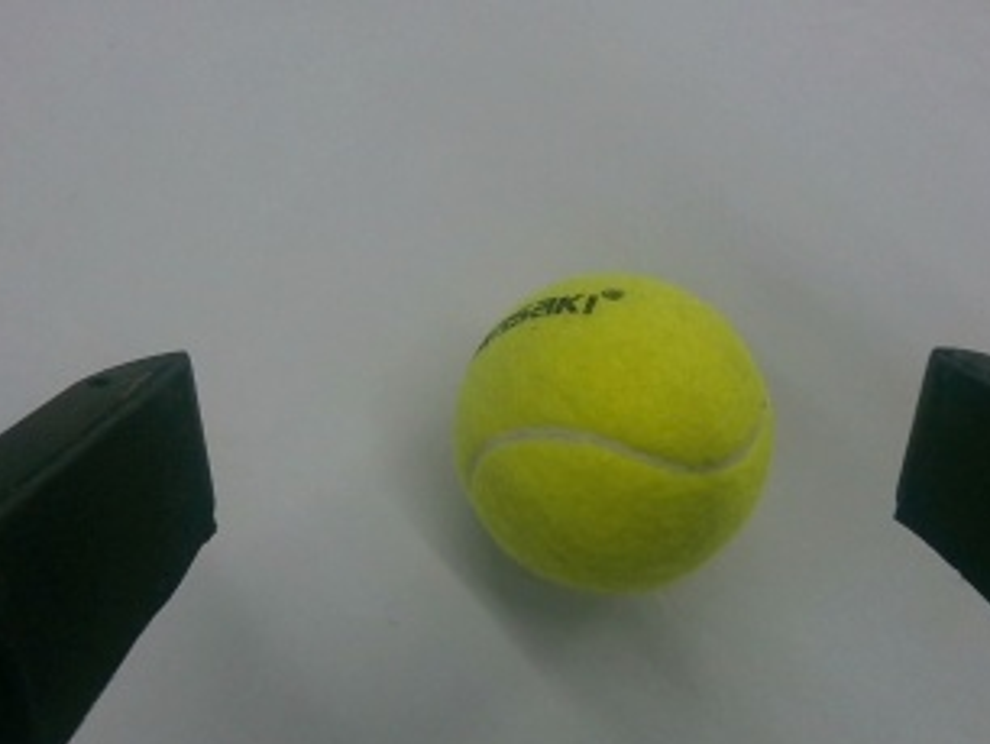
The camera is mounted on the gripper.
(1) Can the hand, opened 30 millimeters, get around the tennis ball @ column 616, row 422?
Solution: no
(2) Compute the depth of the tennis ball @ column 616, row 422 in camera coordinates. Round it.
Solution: around 5 inches
